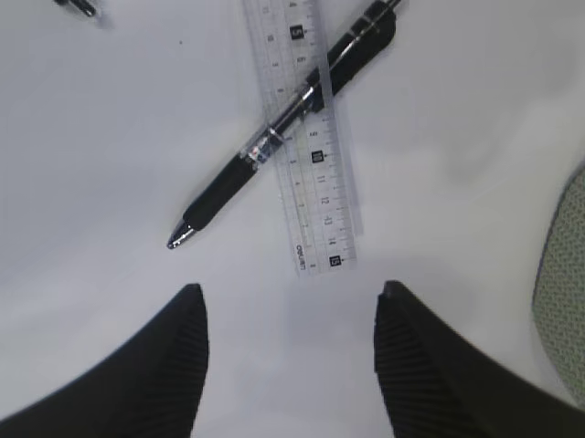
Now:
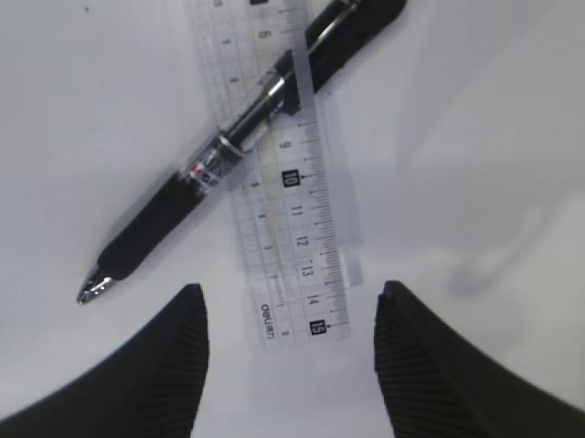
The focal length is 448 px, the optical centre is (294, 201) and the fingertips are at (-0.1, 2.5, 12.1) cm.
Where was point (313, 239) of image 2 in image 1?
[332, 199]
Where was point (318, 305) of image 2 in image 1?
[335, 245]
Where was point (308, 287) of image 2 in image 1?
[328, 233]
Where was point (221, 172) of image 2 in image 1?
[270, 153]
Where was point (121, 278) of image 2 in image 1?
[200, 229]
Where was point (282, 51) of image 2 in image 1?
[312, 69]
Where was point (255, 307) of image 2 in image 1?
[292, 247]
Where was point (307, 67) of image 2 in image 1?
[329, 80]
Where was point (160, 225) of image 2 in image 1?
[228, 190]
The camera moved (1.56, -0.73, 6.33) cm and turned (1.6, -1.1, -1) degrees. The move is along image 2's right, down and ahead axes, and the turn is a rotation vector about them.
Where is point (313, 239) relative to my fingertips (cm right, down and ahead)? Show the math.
Same point in image 1: (332, 199)
Lens distortion: small
With the camera's turn undone = (332, 199) rotated by (-1.6, 1.1, 1) degrees = (341, 212)
Shift in x = 341 − 313 = 28 px
Pixels from centre = 341 − 294 = 47 px
Depth = (focal length × move right − pixels from centre × move ahead) ÷ shift = (448 × 1.56 − 47 × 6.33) ÷ 28 = (698.88 − 297.51) ÷ 28 = 401.37 ÷ 28 = 14.3 cm
Right of the camera = (x − centre x) × depth ÷ focal length = (313 − 294) × 14.3 ÷ 448 = 0.6 cm
Down from the camera = (y − centre y) × depth ÷ focal length = (239 − 201) × 14.3 ÷ 448 = 1.2 cm
Offset = (right, down, depth) − fingertips = (0.6, 1.2, 14.3) − (-0.1, 2.5, 12.1) = (0.7, -1.3, 2.2) cm
Between the fingers? no
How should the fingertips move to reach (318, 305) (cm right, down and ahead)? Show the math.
Same point in image 1: (335, 245)
Lens distortion: small
With the camera's turn undone = (335, 245) rotated by (-1.6, 1.1, 1) degrees = (343, 259)
Shift in y = 259 − 305 = -46 px
Pixels from centre = 259 − 201 = 58 px
Depth = (focal length × move down − pixels from centre × move ahead) ÷ shift = (448 × (-0.73) − 58 × 6.33) ÷ (-46) = (-327.04 − 367.14) ÷ (-46) = -694.18 ÷ (-46) = 15.1 cm
Right of the camera = (x − centre x) × depth ÷ focal length = (318 − 294) × 15.1 ÷ 448 = 0.8 cm
Down from the camera = (y − centre y) × depth ÷ focal length = (305 − 201) × 15.1 ÷ 448 = 3.5 cm
Offset = (right, down, depth) − fingertips = (0.8, 3.5, 15.1) − (-0.1, 2.5, 12.1) = (0.9, 1.0, 3.0) cm
Between the fingers? no
